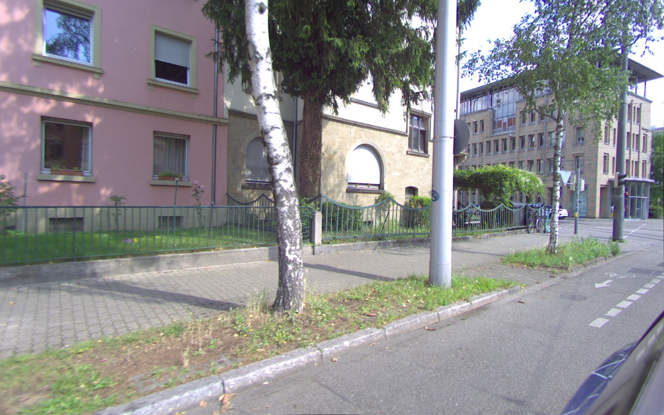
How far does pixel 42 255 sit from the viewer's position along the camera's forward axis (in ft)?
18.4

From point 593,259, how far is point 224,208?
959cm

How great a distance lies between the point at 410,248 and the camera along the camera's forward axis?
10.2 metres

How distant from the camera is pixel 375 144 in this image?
15.2m

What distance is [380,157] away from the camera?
1552 centimetres

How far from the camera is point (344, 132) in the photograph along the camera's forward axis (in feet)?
45.9

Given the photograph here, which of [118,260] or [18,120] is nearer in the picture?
[118,260]

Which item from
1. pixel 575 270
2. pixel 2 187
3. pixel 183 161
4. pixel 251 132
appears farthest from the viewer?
pixel 251 132

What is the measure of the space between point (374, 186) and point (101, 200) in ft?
34.0

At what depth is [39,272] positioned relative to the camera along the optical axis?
5089 millimetres

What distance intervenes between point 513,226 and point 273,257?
12.9 m

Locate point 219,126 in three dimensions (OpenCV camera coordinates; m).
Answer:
(-4.03, -2.78, 12.81)

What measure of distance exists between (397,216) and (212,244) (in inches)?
411

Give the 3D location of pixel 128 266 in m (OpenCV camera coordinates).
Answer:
(-3.37, 1.03, 5.81)

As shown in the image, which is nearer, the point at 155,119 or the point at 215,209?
the point at 215,209

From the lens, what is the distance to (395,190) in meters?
16.1

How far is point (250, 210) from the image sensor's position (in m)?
13.6

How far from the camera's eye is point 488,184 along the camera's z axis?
1698 cm

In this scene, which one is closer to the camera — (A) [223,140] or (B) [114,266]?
(B) [114,266]

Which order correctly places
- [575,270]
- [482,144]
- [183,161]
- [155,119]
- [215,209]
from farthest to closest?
1. [482,144]
2. [183,161]
3. [155,119]
4. [575,270]
5. [215,209]

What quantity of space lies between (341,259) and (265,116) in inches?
192

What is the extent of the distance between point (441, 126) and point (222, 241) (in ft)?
17.5

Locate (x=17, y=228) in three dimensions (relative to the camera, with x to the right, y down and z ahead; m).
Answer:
(-8.43, 0.64, 9.33)
